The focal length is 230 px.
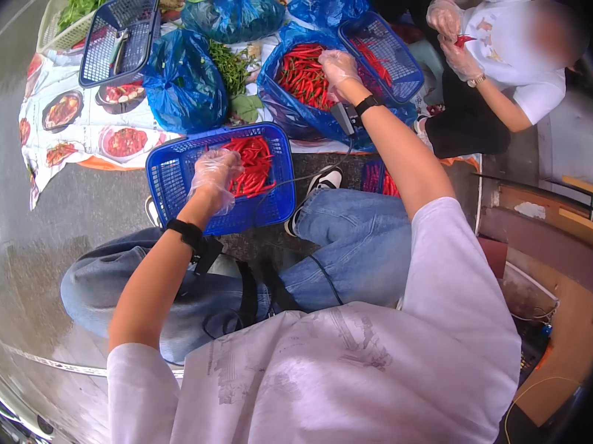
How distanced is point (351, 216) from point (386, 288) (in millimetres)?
177

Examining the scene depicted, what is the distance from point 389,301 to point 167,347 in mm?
410

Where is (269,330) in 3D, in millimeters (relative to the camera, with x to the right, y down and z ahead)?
(-36, 153, 295)

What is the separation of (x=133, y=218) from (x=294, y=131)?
599mm

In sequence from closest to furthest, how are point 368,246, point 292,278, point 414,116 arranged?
point 368,246 < point 292,278 < point 414,116

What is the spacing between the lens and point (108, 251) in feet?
1.04

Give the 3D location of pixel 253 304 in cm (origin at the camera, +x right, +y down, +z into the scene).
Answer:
(-8.3, 16.6, 42.9)

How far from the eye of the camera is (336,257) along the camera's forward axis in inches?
18.24

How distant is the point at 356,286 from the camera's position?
1.332ft

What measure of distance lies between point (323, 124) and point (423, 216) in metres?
0.45

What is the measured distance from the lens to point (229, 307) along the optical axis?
397 mm

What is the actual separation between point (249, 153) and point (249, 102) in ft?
0.69

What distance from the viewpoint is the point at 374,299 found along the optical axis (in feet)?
1.28

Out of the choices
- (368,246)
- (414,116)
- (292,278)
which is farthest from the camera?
(414,116)

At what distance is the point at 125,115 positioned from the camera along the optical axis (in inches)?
20.54

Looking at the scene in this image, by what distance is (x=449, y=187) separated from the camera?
0.27 meters

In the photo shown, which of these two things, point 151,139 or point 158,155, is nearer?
point 158,155

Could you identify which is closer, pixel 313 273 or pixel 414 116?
pixel 313 273

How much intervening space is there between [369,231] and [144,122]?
2.333ft

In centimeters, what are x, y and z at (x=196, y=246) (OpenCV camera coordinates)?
(-15.8, 3.9, 33.7)

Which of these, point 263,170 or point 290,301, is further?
point 263,170

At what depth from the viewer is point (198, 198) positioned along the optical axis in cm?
35.4

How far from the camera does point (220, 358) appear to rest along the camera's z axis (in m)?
0.26
